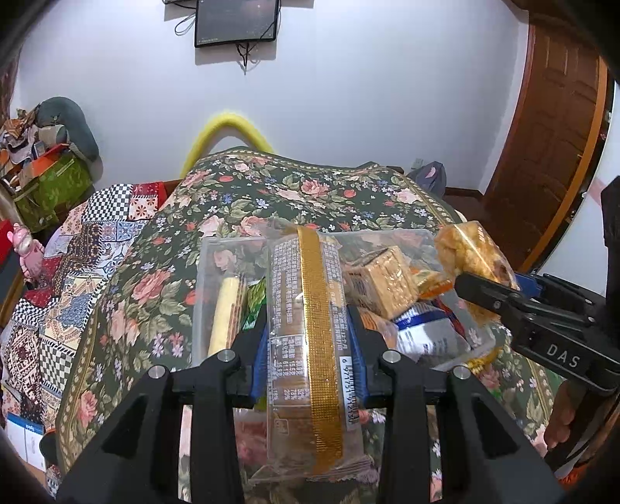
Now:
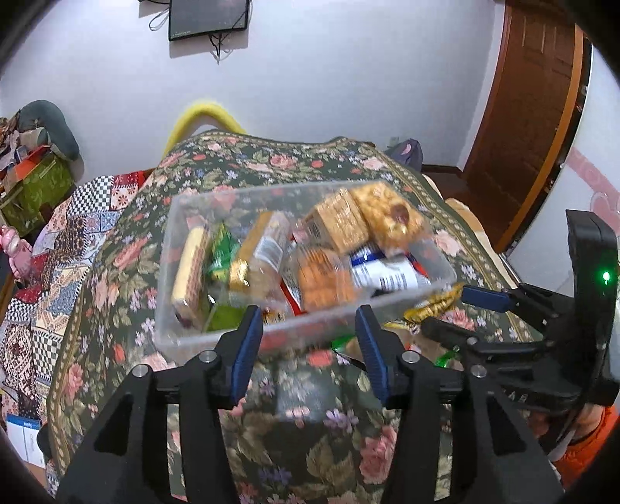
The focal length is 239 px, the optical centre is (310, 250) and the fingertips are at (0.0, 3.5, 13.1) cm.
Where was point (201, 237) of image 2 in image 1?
[236, 291]
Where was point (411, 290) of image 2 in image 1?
[451, 356]
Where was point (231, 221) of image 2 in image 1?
[262, 259]
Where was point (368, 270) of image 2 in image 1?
[412, 335]
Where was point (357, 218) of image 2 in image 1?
[408, 280]
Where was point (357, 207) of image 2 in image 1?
[408, 268]
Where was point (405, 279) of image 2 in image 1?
[446, 344]
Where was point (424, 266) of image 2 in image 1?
[465, 326]
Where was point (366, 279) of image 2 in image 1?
[410, 345]
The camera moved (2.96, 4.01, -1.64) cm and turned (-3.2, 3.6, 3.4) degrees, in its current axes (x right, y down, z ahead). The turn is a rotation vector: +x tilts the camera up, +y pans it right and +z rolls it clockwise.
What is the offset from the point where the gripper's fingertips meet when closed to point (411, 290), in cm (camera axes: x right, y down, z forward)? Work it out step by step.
Match in image 1: (451, 356)
Lens distortion: too large to triangulate
Depth by eye ≈ 17.8 cm
Right of the camera ≈ 8.1 cm
Down from the camera ≈ 3.3 cm
Offset = (right, down, depth) − fingertips = (8.1, 3.3, 17.8) − (0.0, 3.5, 13.1) = (8.1, -0.2, 4.7) cm
Is that point where the fingertips would close? no
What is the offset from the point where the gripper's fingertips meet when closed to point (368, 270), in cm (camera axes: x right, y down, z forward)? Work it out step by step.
Match in image 1: (412, 335)
Lens distortion: too large to triangulate
Depth by eye ≈ 21.3 cm
Right of the camera = (x − centre x) × depth ÷ focal length = (368 − 310) × 21.3 ÷ 239 = 5.2 cm
Down from the camera = (y − centre y) × depth ÷ focal length = (270 − 250) × 21.3 ÷ 239 = 1.8 cm
Offset = (right, down, depth) − fingertips = (5.2, 1.8, 21.3) − (0.0, 3.5, 13.1) = (5.2, -1.7, 8.2) cm
Is that point where the fingertips would close? no
